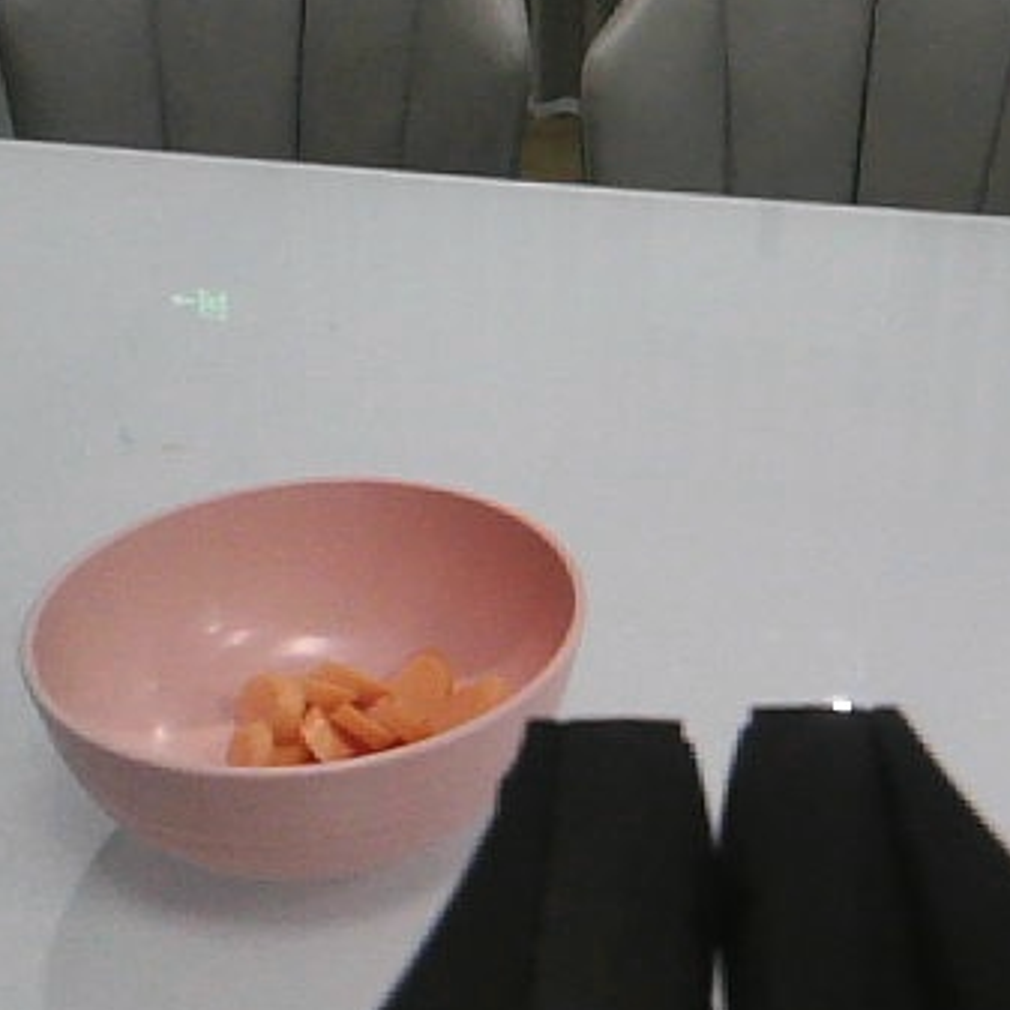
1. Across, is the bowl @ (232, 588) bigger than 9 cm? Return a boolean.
true
